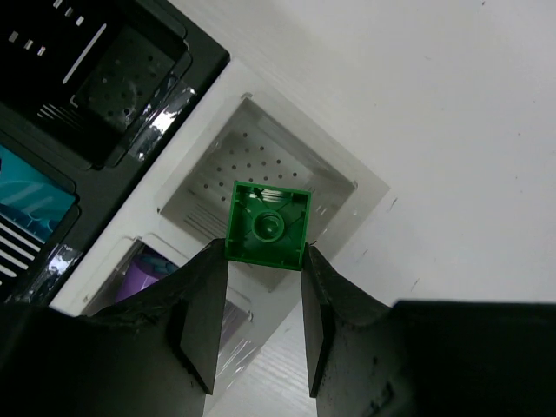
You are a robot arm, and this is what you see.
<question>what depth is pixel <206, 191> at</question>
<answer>28.1 cm.</answer>
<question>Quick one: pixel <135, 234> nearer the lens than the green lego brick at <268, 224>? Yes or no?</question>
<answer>No.</answer>
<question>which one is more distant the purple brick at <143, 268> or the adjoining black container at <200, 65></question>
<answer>The purple brick.</answer>
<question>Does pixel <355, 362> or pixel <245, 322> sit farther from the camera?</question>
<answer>Pixel <245, 322>.</answer>
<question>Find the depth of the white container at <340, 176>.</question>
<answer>18.9 cm.</answer>
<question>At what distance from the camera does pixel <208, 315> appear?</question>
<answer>10.6 cm.</answer>
